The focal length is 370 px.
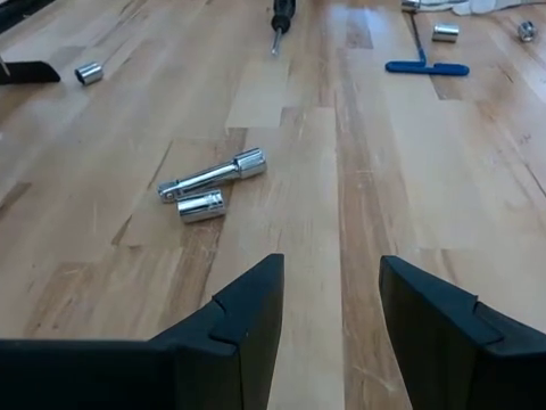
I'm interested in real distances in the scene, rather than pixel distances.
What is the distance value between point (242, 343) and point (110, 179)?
23.0 centimetres

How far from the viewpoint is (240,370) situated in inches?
2.36

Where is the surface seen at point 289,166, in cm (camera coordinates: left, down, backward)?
(-1.2, -2.7, -25.8)

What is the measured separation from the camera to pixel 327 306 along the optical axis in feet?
0.59

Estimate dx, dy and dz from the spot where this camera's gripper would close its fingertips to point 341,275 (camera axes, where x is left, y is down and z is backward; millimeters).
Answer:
(-18, 17, -83)

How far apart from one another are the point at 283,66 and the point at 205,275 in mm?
250

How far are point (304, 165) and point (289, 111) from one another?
7.3 cm

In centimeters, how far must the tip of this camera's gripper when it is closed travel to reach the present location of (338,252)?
9.7

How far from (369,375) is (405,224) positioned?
9.2 centimetres

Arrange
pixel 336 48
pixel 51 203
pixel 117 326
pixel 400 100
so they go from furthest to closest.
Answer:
pixel 336 48 > pixel 400 100 > pixel 51 203 > pixel 117 326

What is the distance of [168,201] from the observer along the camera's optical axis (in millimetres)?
239

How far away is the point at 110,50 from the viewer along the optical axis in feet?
1.38

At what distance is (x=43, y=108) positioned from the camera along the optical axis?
0.34 m

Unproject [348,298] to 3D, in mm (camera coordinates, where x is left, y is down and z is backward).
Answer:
(-38, 47, -181)

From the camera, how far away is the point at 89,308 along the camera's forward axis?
0.19 metres

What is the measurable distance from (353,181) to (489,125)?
131mm

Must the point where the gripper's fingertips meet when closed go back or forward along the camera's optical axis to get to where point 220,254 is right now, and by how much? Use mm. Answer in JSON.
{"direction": "forward", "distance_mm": 100}

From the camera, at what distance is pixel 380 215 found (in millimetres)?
219

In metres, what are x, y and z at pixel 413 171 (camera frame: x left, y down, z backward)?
(-0.096, -0.023, -0.246)

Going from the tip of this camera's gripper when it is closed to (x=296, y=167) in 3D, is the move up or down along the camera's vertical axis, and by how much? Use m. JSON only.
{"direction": "up", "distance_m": 0.046}

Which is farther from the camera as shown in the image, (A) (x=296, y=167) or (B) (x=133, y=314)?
(A) (x=296, y=167)

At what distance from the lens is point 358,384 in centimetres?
15.3

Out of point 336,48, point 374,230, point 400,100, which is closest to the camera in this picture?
point 374,230

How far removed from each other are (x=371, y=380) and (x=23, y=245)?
0.21 meters

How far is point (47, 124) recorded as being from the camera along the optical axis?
1.038ft

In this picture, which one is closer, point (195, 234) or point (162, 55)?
point (195, 234)

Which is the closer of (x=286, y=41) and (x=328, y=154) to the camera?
(x=328, y=154)
